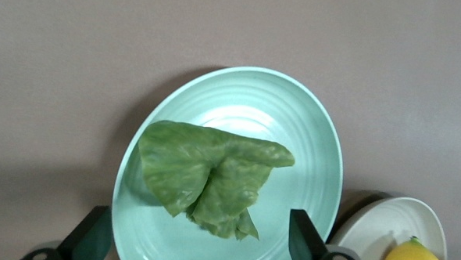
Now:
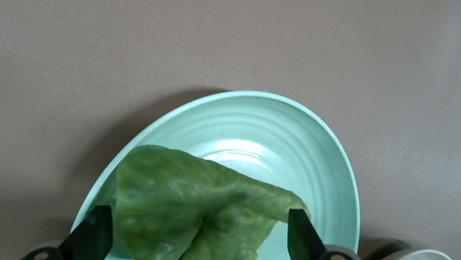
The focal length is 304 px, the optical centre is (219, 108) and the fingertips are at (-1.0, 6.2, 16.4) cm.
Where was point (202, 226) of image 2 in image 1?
[210, 175]
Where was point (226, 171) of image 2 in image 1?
[221, 133]
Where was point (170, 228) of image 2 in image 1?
[185, 179]
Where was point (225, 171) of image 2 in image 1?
[220, 133]
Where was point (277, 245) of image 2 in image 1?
[274, 186]
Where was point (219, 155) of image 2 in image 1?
[219, 120]
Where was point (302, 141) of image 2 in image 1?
[289, 106]
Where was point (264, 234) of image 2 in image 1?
[262, 179]
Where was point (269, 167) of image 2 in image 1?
[263, 126]
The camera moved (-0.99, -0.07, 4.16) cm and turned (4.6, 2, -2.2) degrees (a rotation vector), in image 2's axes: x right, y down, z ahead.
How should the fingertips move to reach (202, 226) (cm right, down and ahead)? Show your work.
Same point in image 1: (210, 175)
Lens distortion: small
Corrected for the turn = (210, 175) rotated by (-4.6, -2, 2.2) degrees = (196, 201)
Disparity in y = 201 - 226 = -25 px
Pixels from centre = 201 - 108 = 93 px
Depth = (focal length * move down - pixels from centre * move ahead) / disparity = (304 * (-0.07) - 93 * 4.16) / (-25) = (-21.28 - 386.88) / (-25) = -408.16 / (-25) = 16.3 cm
Right of the camera = (x - centre x) * depth / focal length = (202 - 219) * 16.3 / 304 = -0.9 cm
Down from the camera = (y - centre y) * depth / focal length = (226 - 108) * 16.3 / 304 = 6.3 cm
From the fingertips = (right, down, depth) - fingertips = (-0.9, 6.3, 16.3) - (-1.0, 6.2, 16.4) = (0.1, 0.1, -0.1) cm
If I closed now, would that point be between the fingertips? yes
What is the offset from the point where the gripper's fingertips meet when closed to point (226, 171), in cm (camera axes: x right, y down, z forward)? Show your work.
Same point in image 1: (221, 133)
Lens distortion: small
Corrected for the turn = (221, 133) rotated by (-4.6, -2, 2.2) degrees = (209, 158)
Disparity in x = 209 - 226 = -17 px
Pixels from centre = 209 - 219 = -10 px
Depth = (focal length * move right - pixels from centre * move ahead) / disparity = (304 * (-0.99) - (-10) * 4.16) / (-17) = (-300.96 - (-41.6)) / (-17) = -259.36 / (-17) = 15.3 cm
Right of the camera = (x - centre x) * depth / focal length = (226 - 219) * 15.3 / 304 = 0.4 cm
Down from the camera = (y - centre y) * depth / focal length = (171 - 108) * 15.3 / 304 = 3.2 cm
From the fingertips = (right, down, depth) - fingertips = (0.4, 3.2, 15.3) - (-1.0, 6.2, 16.4) = (1.4, -3.0, -1.1) cm
If I closed now, would that point be between the fingertips? no
